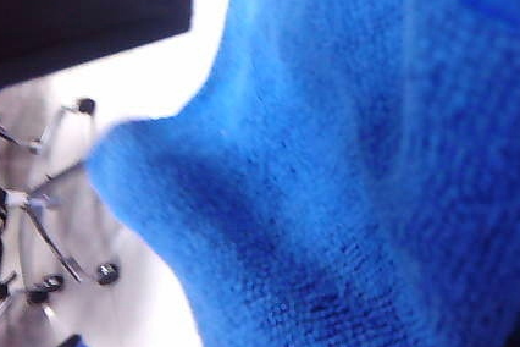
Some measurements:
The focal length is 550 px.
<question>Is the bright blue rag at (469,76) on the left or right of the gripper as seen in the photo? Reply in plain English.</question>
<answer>To grasp the bright blue rag at (469,76), the jaws have to slide right.</answer>
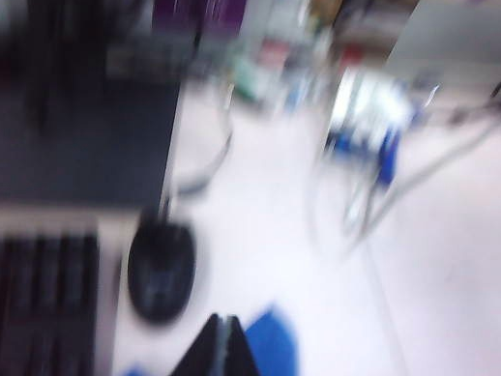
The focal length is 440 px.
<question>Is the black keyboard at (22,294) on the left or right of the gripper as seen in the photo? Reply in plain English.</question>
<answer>To grasp the black keyboard at (22,294), the jaws have to slide left.</answer>
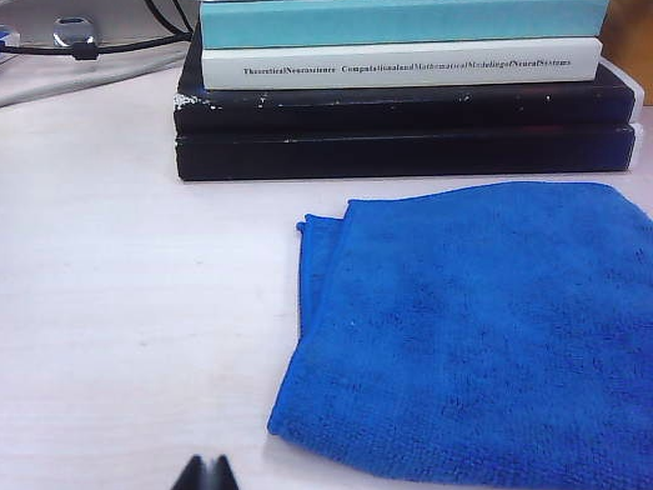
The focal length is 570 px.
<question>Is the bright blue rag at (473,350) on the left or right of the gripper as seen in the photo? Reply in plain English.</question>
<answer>To grasp the bright blue rag at (473,350), the jaws have to slide right.</answer>
